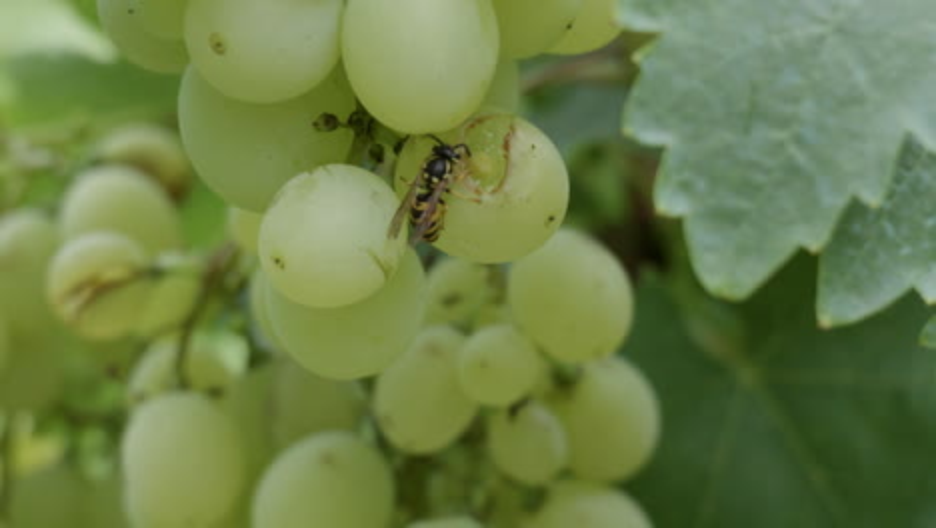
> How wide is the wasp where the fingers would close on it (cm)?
~0.4 centimetres
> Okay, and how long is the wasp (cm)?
~1.2 centimetres
